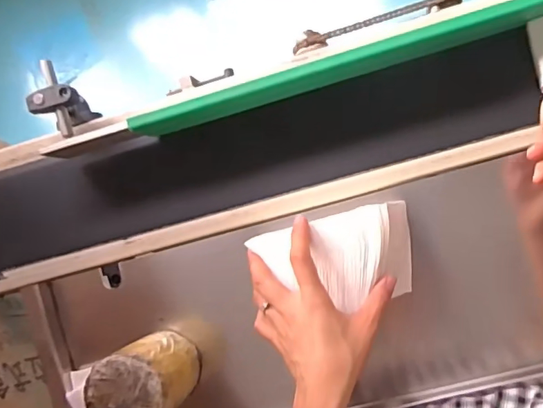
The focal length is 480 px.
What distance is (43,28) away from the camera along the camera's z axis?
1882mm

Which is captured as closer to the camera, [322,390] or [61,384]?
[322,390]

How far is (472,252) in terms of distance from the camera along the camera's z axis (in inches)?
42.09

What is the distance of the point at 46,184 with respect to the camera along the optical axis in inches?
24.26

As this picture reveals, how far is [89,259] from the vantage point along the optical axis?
606 millimetres

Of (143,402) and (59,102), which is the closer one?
(143,402)

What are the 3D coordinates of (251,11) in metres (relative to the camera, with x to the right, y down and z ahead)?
(-0.069, -0.885, 2.348)

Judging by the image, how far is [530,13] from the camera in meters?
0.479

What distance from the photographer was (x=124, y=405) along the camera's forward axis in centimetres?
48.3

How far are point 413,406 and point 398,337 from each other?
701mm

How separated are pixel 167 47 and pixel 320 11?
28.59 inches

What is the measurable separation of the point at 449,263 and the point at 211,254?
1.882ft

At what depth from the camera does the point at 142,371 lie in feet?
1.571

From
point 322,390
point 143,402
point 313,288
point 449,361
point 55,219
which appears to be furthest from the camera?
point 55,219

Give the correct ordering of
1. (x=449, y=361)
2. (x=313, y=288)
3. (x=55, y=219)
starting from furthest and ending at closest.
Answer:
(x=55, y=219), (x=449, y=361), (x=313, y=288)

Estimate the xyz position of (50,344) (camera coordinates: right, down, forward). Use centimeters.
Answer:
(-24.5, 16.2, 58.8)

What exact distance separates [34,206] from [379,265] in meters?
0.418

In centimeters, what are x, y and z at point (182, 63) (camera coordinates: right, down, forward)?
(-38.8, -64.1, 238.7)

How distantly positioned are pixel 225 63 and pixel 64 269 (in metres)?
2.029

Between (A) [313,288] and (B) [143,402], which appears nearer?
(A) [313,288]

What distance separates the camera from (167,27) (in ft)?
7.406

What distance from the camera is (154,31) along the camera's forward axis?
2216 mm

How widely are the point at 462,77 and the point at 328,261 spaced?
342mm
